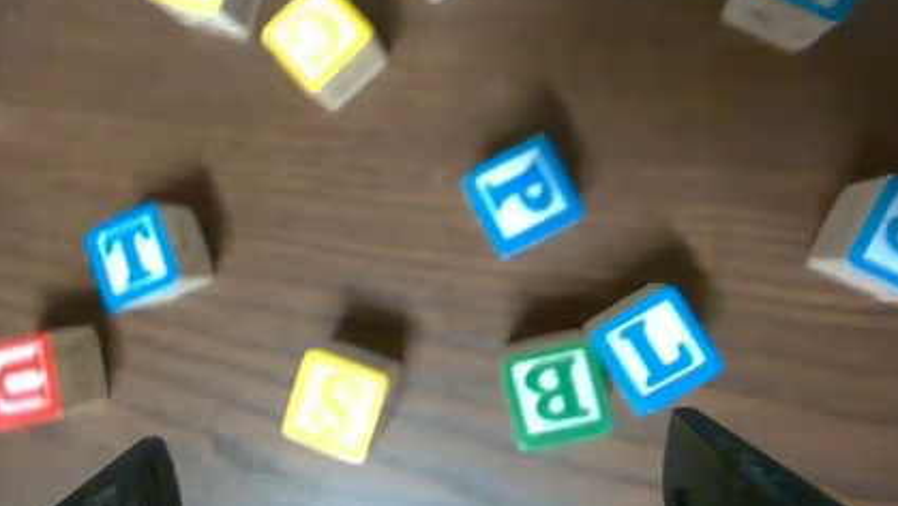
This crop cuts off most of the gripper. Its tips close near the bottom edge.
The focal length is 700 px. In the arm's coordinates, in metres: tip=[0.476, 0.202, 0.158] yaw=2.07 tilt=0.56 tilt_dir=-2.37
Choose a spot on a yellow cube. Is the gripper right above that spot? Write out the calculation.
Yellow cube: at (318, 39)
Spot straight below the gripper: (477, 377)
Error right in the image ≈ -0.051 m
Error up in the image ≈ 0.115 m
Image right, in the arm's axes = (cos(yaw), sin(yaw)) = (cos(2.07), sin(2.07)) = (-0.479, 0.878)
Image up, in the arm's axes = (-sin(yaw), cos(yaw)) = (-0.878, -0.479)
Move = error right × image right + error up × image up = -0.051 × (-0.479, 0.878) + 0.115 × (-0.878, -0.479) = (-0.077, -0.100) m
New position = tip + move = (0.476, 0.202) + (-0.077, -0.100) = (0.399, 0.102) m
Length of the move = √((-0.077)² + (-0.100)²) = 0.126 m
Lined up (within 0.02 m)? 0.126 ≥ 0.02, so no
